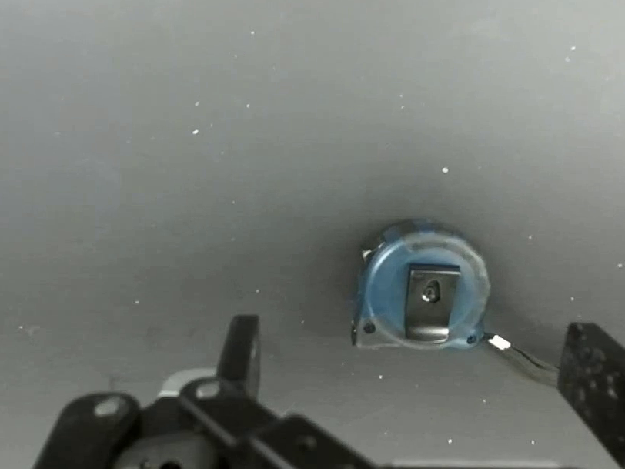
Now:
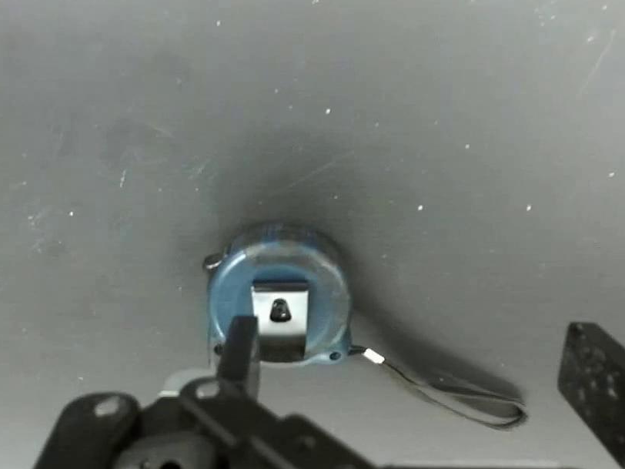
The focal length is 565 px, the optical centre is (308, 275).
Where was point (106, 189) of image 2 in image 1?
hidden
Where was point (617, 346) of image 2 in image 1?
on the gripper
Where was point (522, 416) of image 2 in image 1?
out of view
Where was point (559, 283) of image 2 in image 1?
out of view
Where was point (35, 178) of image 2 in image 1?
hidden
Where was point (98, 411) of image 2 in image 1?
on the gripper
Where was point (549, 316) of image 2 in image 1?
out of view
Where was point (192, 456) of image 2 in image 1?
on the gripper
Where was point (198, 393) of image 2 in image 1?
on the gripper
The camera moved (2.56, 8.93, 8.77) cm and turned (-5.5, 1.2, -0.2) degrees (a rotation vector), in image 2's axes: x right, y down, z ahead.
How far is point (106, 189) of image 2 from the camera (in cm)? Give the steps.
Match in image 1: hidden, so can't triangulate
Depth by eye ≈ 23.9 cm
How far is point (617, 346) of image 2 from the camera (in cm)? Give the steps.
Match in image 1: it moves with the camera, so can't triangulate
Depth by eye ≈ 14.0 cm
